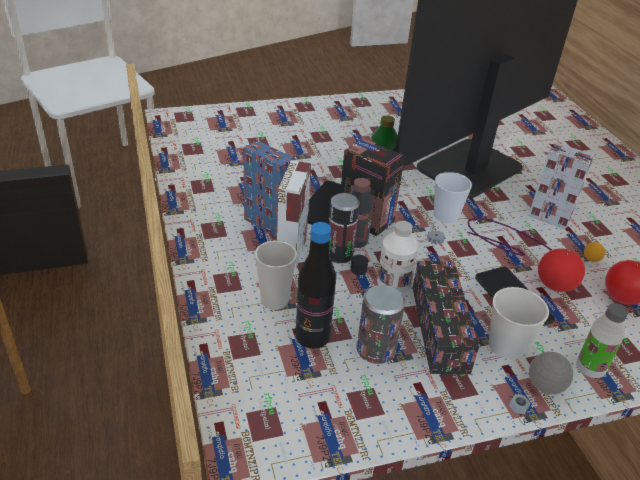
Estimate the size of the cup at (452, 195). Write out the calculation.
Real size ≈ 10.6 cm
Opposite edges: (450, 222), (454, 173)
Apparent size = √((454 - 450)² + (222 - 173)²) = 49 px
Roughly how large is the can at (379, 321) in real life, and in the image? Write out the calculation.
Real size ≈ 13.2 cm
Opposite edges: (373, 363), (386, 285)
Apparent size = √((386 - 373)² + (363 - 285)²) = 79 px
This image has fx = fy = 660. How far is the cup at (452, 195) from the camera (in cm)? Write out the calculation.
Distance from the camera = focal length · real size / apparent size = 660 · 10.6 / 49 = 142.8 cm
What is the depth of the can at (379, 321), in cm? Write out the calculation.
Distance from the camera = focal length · real size / apparent size = 660 · 13.2 / 79 = 110.3 cm
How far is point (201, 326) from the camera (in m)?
1.13
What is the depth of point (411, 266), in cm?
119.2
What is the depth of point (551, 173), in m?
1.36
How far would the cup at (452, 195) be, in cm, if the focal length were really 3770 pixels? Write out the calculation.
Distance from the camera = focal length · real size / apparent size = 3770 · 10.6 / 49 = 815.6 cm
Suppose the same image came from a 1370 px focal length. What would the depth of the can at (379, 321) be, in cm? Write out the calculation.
Distance from the camera = focal length · real size / apparent size = 1370 · 13.2 / 79 = 228.9 cm
